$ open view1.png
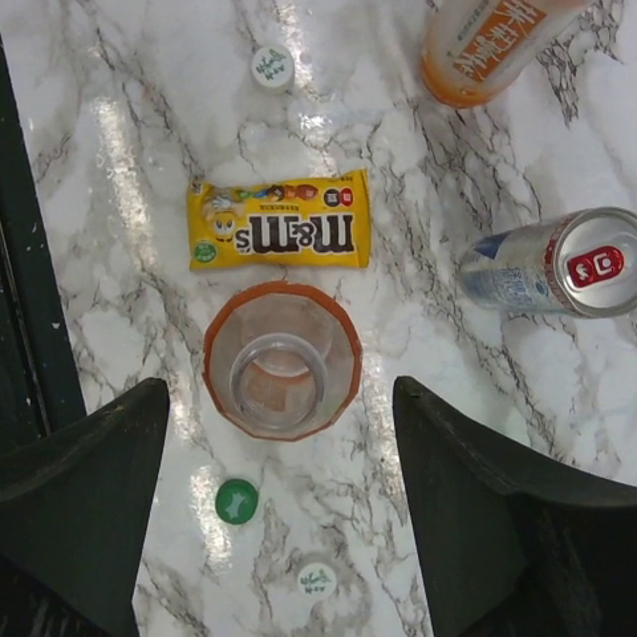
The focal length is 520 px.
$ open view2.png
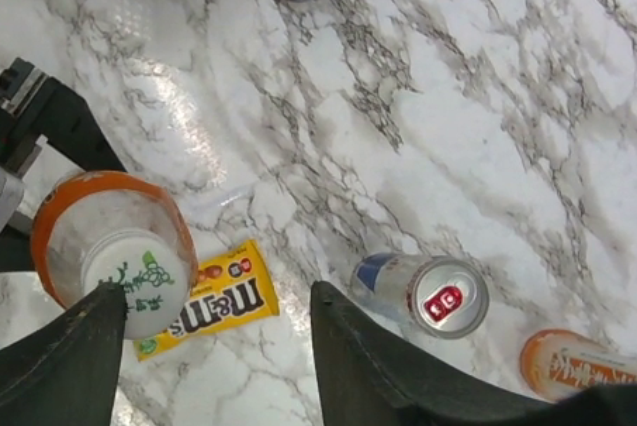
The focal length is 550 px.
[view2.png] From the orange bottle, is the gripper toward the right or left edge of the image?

left

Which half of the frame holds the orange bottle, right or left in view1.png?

right

